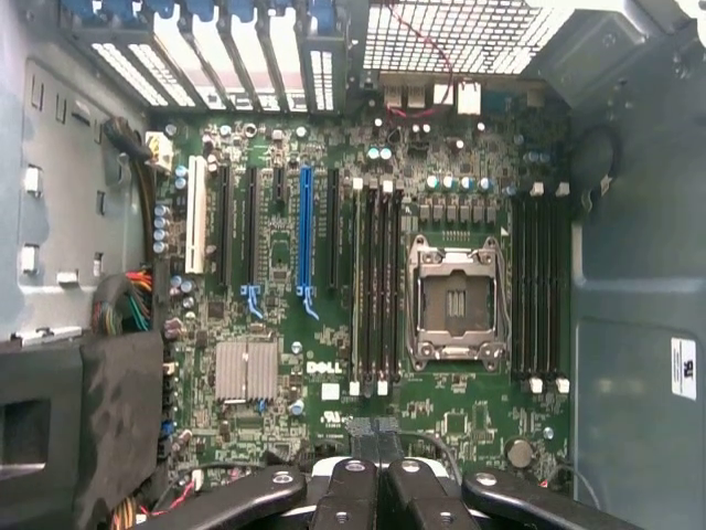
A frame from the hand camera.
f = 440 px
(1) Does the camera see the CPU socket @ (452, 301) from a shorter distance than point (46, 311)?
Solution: No
